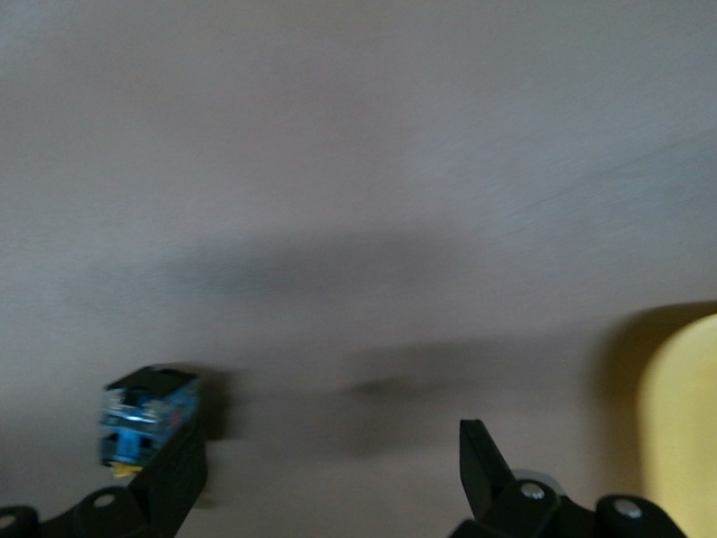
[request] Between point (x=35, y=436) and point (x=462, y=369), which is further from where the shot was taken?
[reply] point (x=35, y=436)
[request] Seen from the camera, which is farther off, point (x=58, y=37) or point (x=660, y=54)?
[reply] point (x=58, y=37)
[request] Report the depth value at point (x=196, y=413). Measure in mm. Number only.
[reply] 226
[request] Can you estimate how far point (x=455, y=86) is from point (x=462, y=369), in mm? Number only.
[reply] 131
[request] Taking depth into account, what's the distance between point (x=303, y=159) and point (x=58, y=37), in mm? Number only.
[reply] 143
